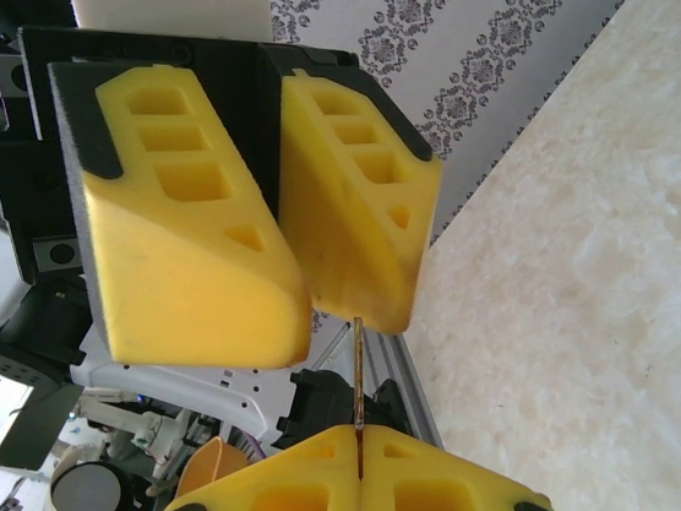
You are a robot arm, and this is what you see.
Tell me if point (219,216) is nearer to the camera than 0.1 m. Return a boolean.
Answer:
True
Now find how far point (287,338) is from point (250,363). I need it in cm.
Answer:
0.9 cm
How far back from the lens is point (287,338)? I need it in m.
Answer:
0.073 m
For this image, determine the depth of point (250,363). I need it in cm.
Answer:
7.7 cm
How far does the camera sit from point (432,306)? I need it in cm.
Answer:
62.0 cm
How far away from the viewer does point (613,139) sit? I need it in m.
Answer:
0.483 m
